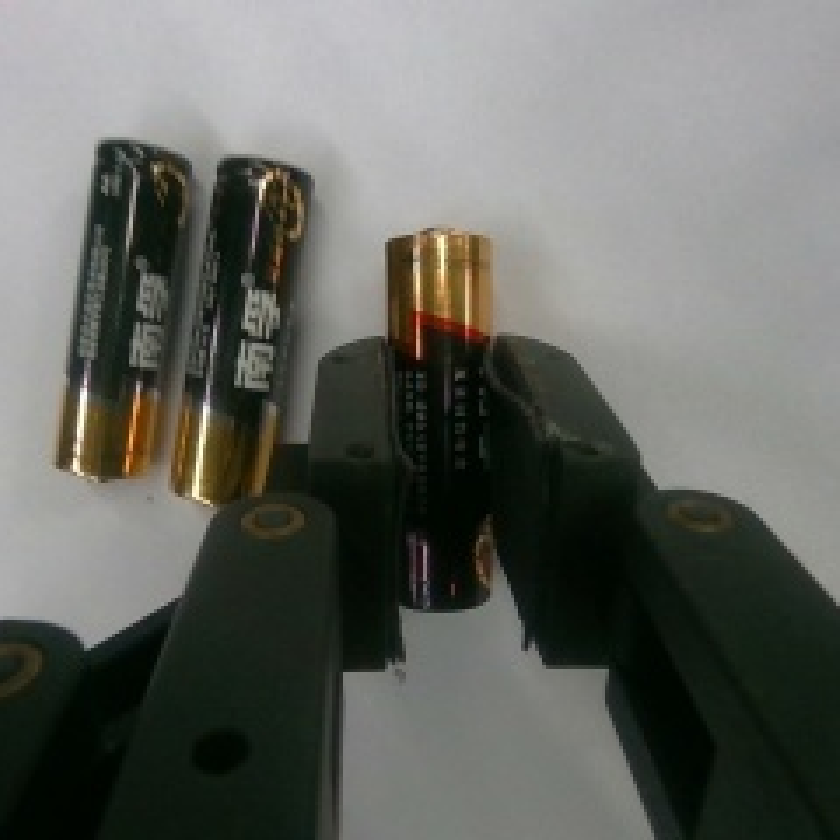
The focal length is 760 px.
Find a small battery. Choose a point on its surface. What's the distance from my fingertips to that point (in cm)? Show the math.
Where the fingertips would meet: at (444, 464), depth ≈ 11.2 cm
Small battery: at (264, 187), depth ≈ 10.4 cm
Ahead = object depth - fingertip depth = 10.4 - 11.2 = -0.8 cm
Right of the fingertips ≈ -2.5 cm
Down from the fingertips ≈ -3.8 cm
Straight-line distance = sqrt(ahead^2 + right^2 + down^2) = sqrt((-0.8)^2 + (-2.5)^2 + (-3.8)^2) = 4.6 cm
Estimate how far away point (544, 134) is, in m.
0.109
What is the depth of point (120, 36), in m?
0.119
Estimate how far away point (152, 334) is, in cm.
11.2
